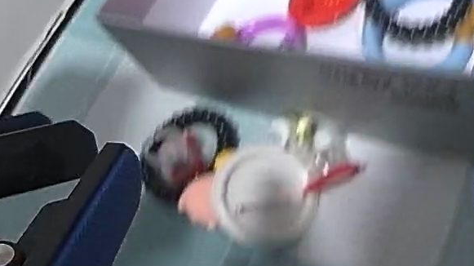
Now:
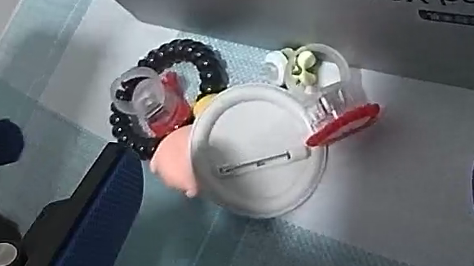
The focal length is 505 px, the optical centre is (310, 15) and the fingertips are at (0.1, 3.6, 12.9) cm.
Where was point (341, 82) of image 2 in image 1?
[331, 144]
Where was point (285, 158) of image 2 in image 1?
[285, 203]
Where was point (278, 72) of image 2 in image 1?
[282, 135]
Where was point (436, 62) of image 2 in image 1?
[405, 131]
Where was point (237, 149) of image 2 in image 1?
[248, 196]
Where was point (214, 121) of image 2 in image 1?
[230, 174]
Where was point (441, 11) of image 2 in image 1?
[406, 97]
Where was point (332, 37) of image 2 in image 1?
[325, 109]
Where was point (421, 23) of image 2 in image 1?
[391, 103]
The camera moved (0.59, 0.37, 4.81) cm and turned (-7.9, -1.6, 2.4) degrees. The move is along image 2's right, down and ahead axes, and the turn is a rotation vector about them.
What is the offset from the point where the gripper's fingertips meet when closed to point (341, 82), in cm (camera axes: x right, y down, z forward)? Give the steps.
Same point in image 1: (331, 144)
Lens distortion: too large to triangulate
Estimated depth ~ 16.7 cm
Right of the camera = (x - centre x) * depth / focal length = (341 - 310) * 16.7 / 505 = 1.0 cm
Down from the camera = (y - centre y) * depth / focal length = (82 - 15) * 16.7 / 505 = 2.2 cm
Offset = (right, down, depth) - fingertips = (1.0, 2.2, 16.7) - (0.1, 3.6, 12.9) = (0.9, -1.4, 3.8) cm
Between the fingers? no
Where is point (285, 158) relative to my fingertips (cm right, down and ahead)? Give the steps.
Same point in image 1: (285, 203)
Lens distortion: too large to triangulate
Estimated depth ~ 15.1 cm
Right of the camera = (x - centre x) * depth / focal length = (285 - 310) * 15.1 / 505 = -0.7 cm
Down from the camera = (y - centre y) * depth / focal length = (158 - 15) * 15.1 / 505 = 4.3 cm
Offset = (right, down, depth) - fingertips = (-0.7, 4.3, 15.1) - (0.1, 3.6, 12.9) = (-0.8, 0.7, 2.2) cm
Between the fingers? no
